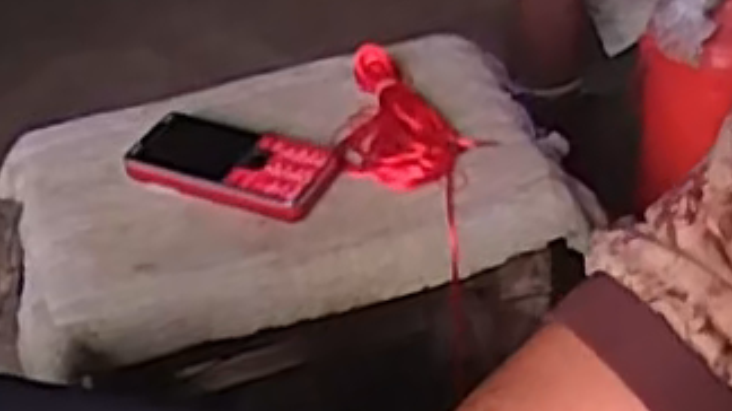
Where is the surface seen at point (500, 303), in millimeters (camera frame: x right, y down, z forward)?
(83, 61, 785)

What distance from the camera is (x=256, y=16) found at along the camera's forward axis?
1.502 m

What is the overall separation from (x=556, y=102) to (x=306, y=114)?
361 mm

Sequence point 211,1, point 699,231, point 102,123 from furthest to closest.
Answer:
1. point 211,1
2. point 102,123
3. point 699,231

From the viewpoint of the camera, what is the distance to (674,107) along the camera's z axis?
3.073 ft

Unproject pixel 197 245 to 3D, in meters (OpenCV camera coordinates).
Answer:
(-0.094, 0.022, 0.722)

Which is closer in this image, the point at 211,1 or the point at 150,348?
the point at 150,348

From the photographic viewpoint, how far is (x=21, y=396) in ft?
1.640

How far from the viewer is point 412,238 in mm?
731

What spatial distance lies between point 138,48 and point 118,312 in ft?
2.730

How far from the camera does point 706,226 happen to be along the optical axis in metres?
0.383

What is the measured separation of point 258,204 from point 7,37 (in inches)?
34.47

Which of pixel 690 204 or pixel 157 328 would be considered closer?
pixel 690 204

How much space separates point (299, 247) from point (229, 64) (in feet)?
2.791

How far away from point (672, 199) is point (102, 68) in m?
1.195

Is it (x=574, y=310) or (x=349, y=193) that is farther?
(x=349, y=193)

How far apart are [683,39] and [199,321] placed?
39.3 centimetres

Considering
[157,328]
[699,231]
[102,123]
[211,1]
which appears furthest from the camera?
[211,1]

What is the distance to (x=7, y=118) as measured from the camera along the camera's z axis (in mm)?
1525

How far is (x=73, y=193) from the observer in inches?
30.32

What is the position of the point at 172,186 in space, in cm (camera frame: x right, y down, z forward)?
(-11.2, -1.1, 74.9)

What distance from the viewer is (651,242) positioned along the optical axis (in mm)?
390

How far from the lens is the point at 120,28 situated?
1.466 meters
